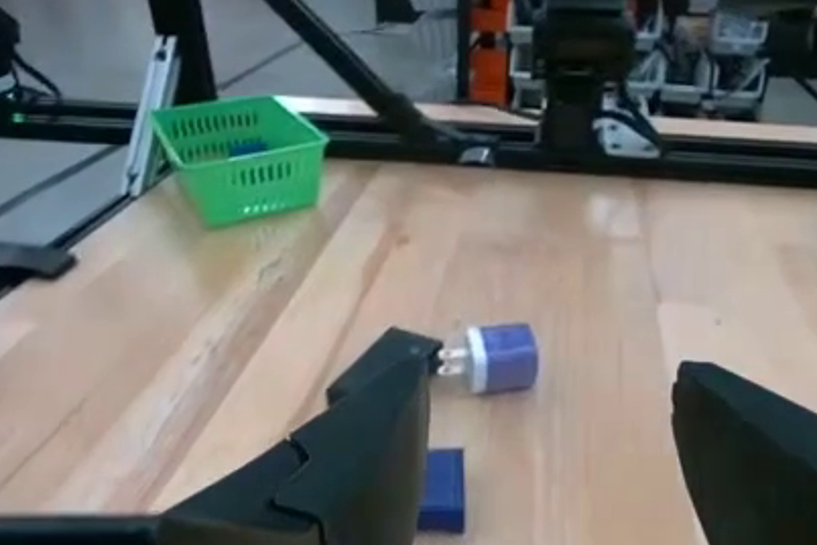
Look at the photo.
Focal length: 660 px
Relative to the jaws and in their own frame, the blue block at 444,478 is 29 millimeters left, 125 millimeters down and 134 millimeters forward.
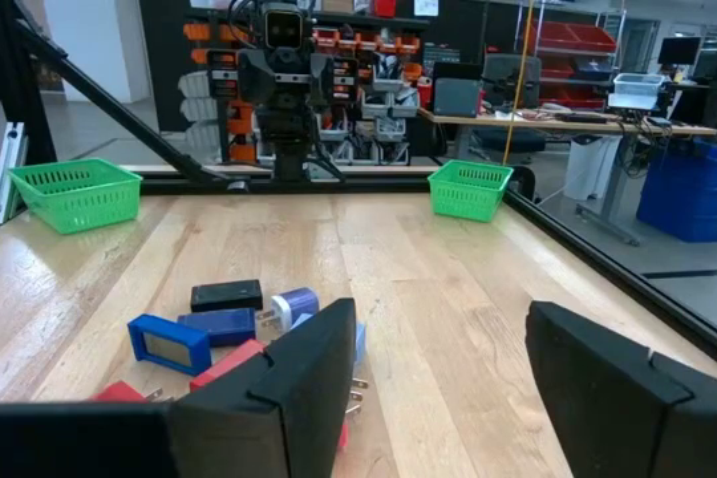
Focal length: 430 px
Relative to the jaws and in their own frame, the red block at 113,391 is 188 millimeters left, 124 millimeters down and 119 millimeters forward.
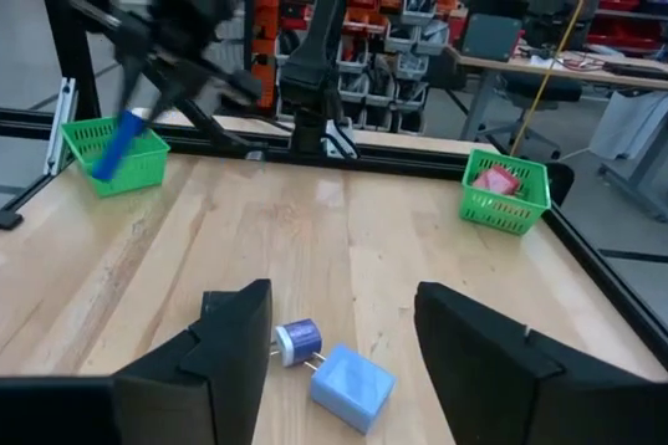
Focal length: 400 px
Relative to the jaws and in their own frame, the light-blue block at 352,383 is 27 millimeters right, 168 millimeters down and 153 millimeters forward.
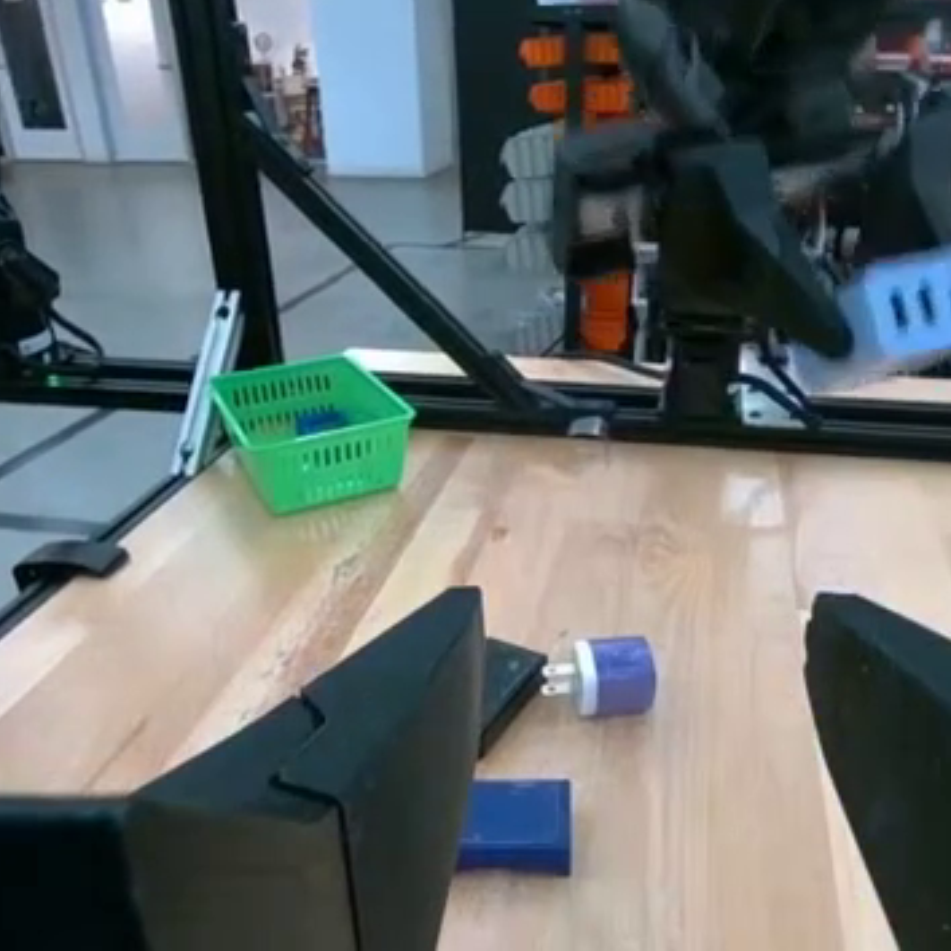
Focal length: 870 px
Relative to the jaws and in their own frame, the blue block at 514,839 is 27 millimeters left, 183 millimeters down and 157 millimeters forward.
